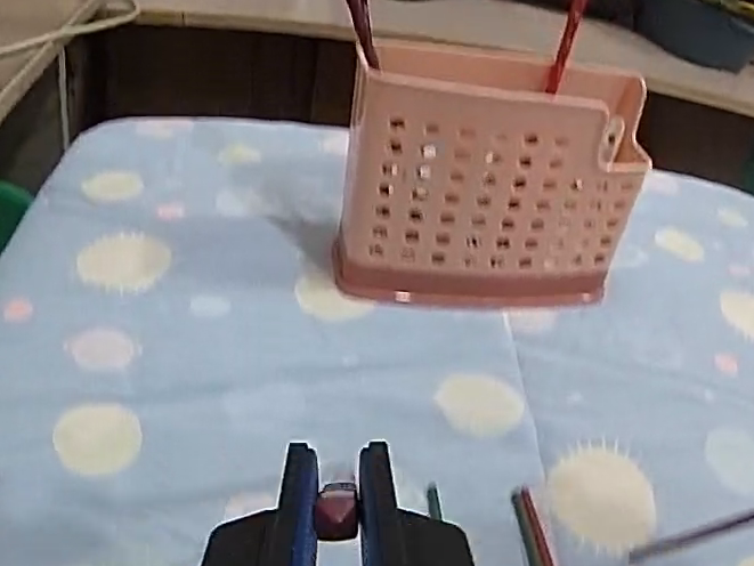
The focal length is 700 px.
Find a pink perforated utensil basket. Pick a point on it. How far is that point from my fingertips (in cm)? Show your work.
Where the fingertips would meet: at (336, 461), depth ≈ 13.1 cm
Pink perforated utensil basket: at (491, 191), depth ≈ 39.3 cm
Forward = object depth - fingertip depth = 39.3 - 13.1 = 26.2 cm
Right of the fingertips ≈ 8.8 cm
Down from the fingertips ≈ -8.5 cm
Straight-line distance = sqrt(forward^2 + right^2 + down^2) = sqrt(26.2^2 + 8.8^2 + (-8.5)^2) = 28.9 cm
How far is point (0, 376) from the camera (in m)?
0.347
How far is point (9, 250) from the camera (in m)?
0.436
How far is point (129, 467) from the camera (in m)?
0.317
